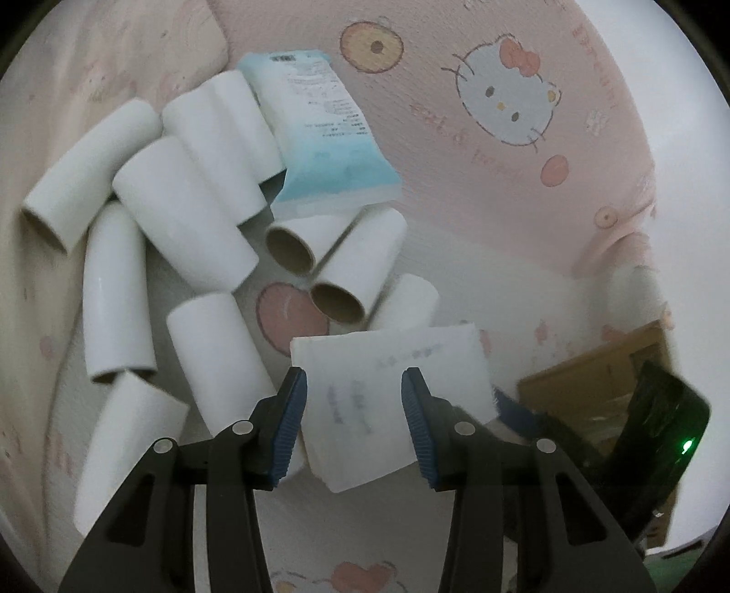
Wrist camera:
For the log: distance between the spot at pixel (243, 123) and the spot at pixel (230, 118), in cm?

1.2 cm

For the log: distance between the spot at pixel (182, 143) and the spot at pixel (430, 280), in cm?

25.3 cm

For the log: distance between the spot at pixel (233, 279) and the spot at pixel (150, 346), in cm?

6.1 cm

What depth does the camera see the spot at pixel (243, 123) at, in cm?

16.1 cm

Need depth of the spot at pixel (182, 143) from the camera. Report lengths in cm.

12.3 cm

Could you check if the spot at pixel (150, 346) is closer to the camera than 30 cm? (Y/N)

Y

